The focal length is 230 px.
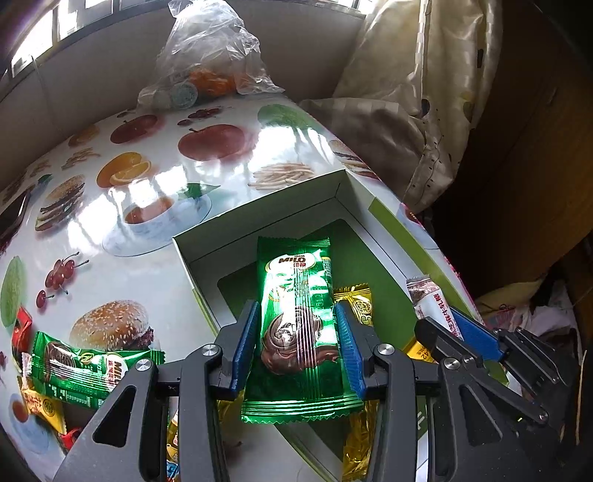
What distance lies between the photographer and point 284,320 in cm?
11.6

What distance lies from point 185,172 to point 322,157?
0.498ft

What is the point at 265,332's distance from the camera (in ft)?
0.36

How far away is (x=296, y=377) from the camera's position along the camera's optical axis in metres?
0.10

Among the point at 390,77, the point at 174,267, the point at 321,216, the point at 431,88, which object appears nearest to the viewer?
the point at 174,267

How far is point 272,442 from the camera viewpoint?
0.342ft

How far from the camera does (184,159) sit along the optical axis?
21.7 cm

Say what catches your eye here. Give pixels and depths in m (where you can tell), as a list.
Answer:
- table [111,155]: 0.210 m
- open box [344,185]: 0.191 m
- plastic bag [211,56]
- green Milo bar [296,326]: 0.113 m

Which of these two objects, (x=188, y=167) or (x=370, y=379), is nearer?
(x=370, y=379)

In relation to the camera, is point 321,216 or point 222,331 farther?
point 321,216

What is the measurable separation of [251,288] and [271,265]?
2.6 centimetres

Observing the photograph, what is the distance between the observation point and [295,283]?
0.427 ft

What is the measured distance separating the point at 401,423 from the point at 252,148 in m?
0.27

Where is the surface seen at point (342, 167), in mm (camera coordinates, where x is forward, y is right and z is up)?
(239, 53, 91)

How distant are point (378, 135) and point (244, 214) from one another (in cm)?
43.2

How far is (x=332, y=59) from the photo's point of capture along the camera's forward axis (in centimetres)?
42.6

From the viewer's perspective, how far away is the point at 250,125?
26.6 centimetres

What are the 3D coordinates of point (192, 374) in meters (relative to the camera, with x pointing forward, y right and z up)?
(0.062, -0.034, -0.042)
